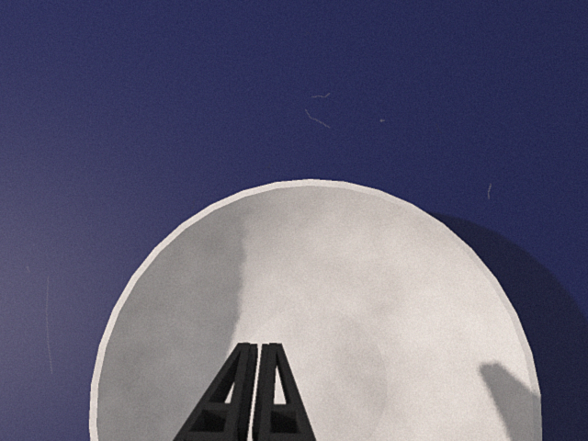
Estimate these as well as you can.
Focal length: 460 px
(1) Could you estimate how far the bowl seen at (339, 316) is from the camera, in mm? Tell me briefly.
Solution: Its depth is about 233 mm.
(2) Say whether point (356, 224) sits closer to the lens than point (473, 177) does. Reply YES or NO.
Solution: YES
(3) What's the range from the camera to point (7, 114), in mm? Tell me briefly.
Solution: Maybe 283 mm.
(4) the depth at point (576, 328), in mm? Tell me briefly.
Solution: Point (576, 328) sits about 229 mm away.
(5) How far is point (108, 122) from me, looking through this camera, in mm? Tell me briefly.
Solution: I'd estimate 277 mm.
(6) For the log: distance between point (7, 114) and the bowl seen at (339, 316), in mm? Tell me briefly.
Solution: Approximately 237 mm.
